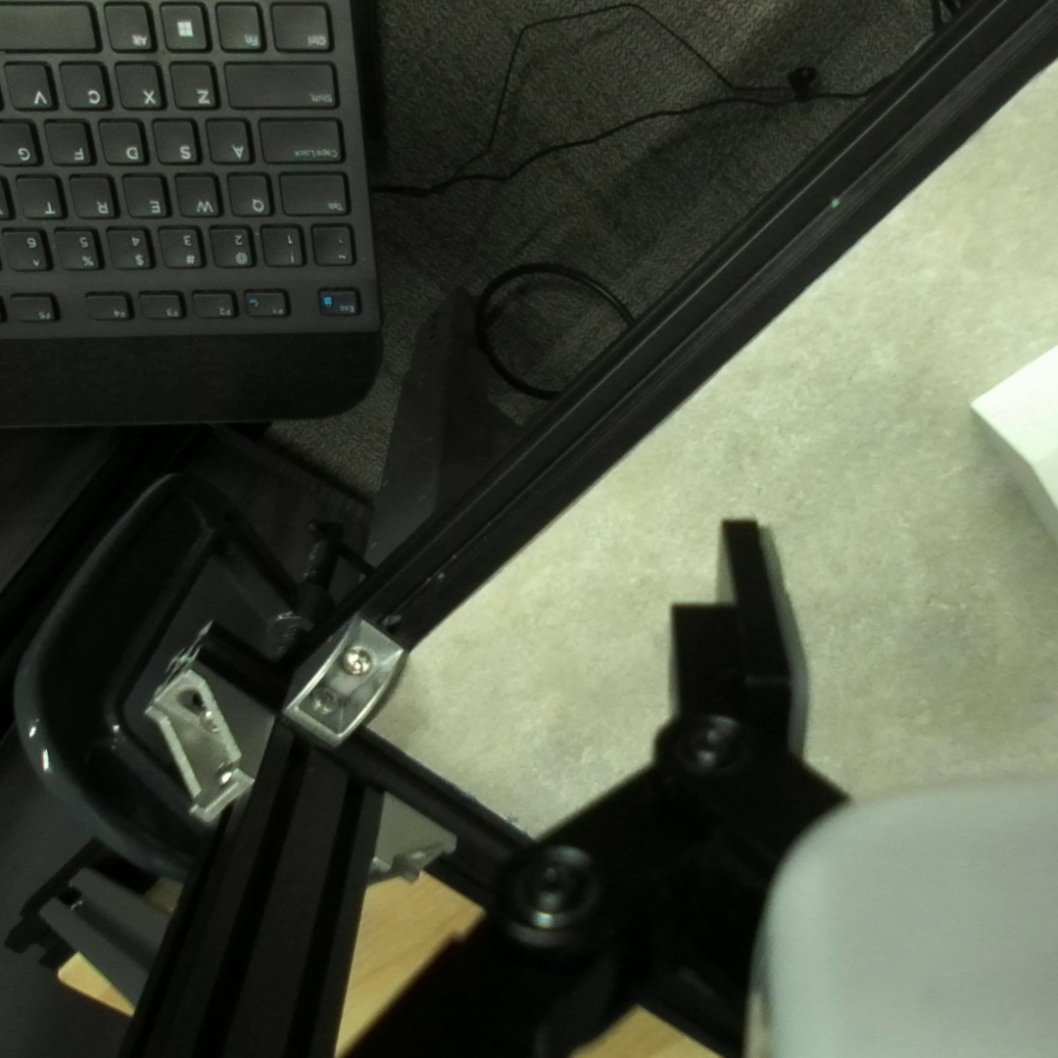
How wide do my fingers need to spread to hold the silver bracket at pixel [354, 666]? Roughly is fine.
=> 1 in.
